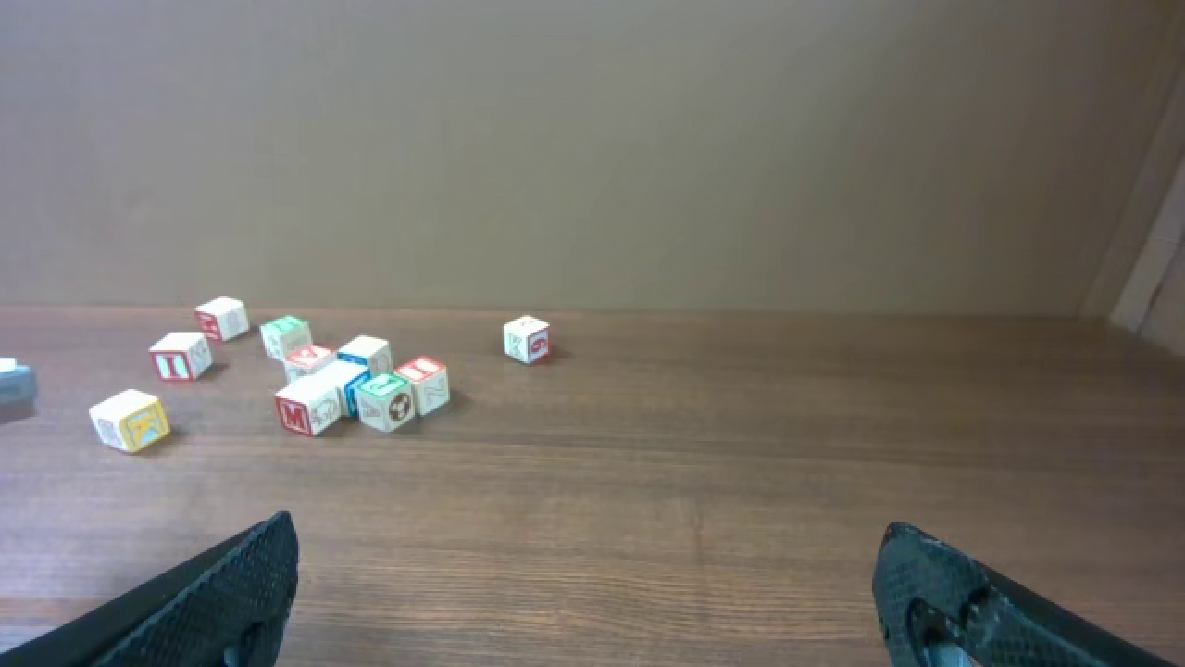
Is the measured width of the green-sided wooden cube at pixel 384,391 below 6.5 cm?
(a) Yes
(b) No
(a)
The pale wooden cube at pixel 130,417 stays where it is. Does the green-sided wooden cube at pixel 384,391 need to be moved left or right to reach it?
(a) right
(b) left
(b)
